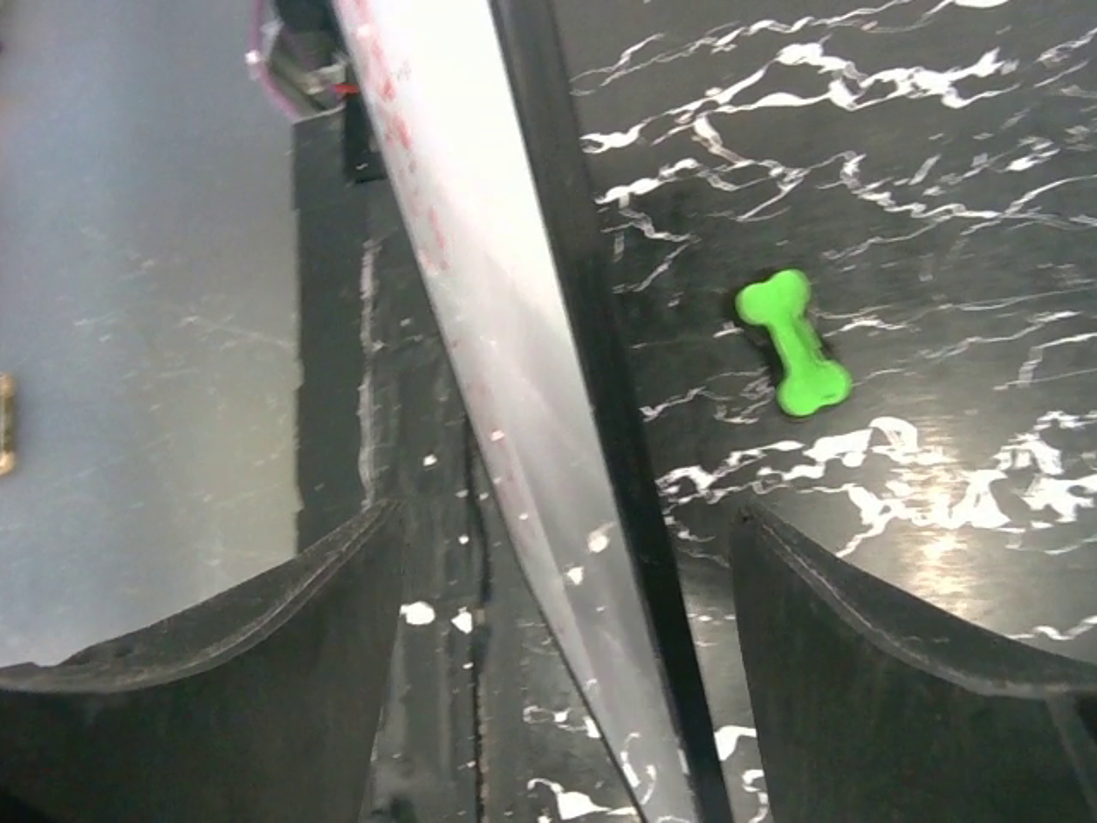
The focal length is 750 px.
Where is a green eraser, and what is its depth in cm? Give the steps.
Pixel: (815, 384)
Opposite edges: (765, 279), (821, 406)
Size in pixels = sqrt((821 - 765)^2 + (406 - 279)^2) = 139 px
Actual size ≈ 7.0 cm
Distance = focal length * actual size / size in pixels = 750 * 7.0 / 139 = 37.8 cm
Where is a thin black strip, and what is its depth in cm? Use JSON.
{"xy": [528, 35], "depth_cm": 7.5}
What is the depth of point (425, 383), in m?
0.460
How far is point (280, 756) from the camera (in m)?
0.082
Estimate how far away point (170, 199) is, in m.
0.545
